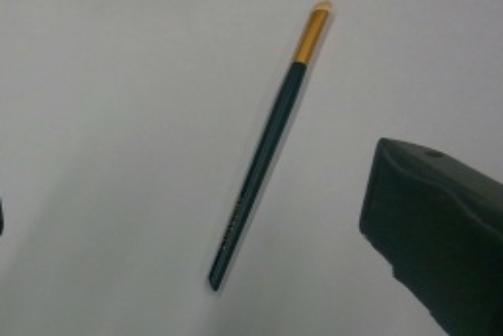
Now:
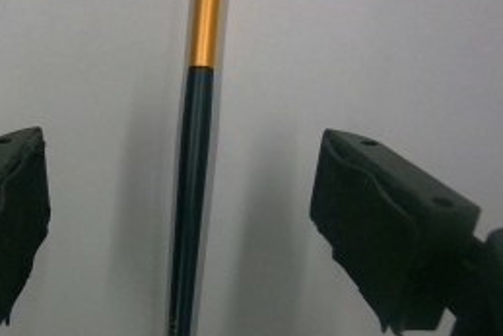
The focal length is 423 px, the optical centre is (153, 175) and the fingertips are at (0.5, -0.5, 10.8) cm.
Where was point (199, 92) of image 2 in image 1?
[289, 89]
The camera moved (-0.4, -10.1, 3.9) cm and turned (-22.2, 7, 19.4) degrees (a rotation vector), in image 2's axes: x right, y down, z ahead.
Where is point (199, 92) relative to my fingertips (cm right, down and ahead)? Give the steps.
In image 1: (289, 89)
Lens distortion: small
Corrected for the turn = (289, 89) rotated by (22.2, -7, -19.4) degrees = (182, -140)
Parallax in y = -140 - 92 = -232 px
Pixels from centre = -140 - 175 = -315 px
Depth = (focal length * move down - pixels from centre * move ahead) / parallax = (423 * (-10.1) - (-315) * 3.9) / (-232) = (-4272.3 - (-1228.5)) / (-232) = -3043.8 / (-232) = 13.1 cm
Right of the camera = (x - centre x) * depth / focal length = (199 - 153) * 13.1 / 423 = 1.4 cm
Down from the camera = (y - centre y) * depth / focal length = (92 - 175) * 13.1 / 423 = -2.6 cm
Offset = (right, down, depth) - fingertips = (1.4, -2.6, 13.1) - (0.5, -0.5, 10.8) = (0.9, -2.1, 2.3) cm
If I closed now, would that point be between the fingertips? no
